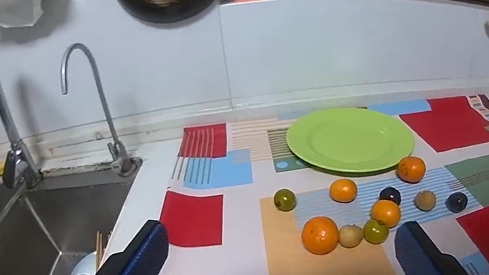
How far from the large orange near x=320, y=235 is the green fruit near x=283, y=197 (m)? 0.084 m.
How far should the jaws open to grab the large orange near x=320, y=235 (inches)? 1.6 in.
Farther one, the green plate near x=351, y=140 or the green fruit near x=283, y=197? The green plate.
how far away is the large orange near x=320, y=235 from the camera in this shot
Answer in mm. 283 mm.
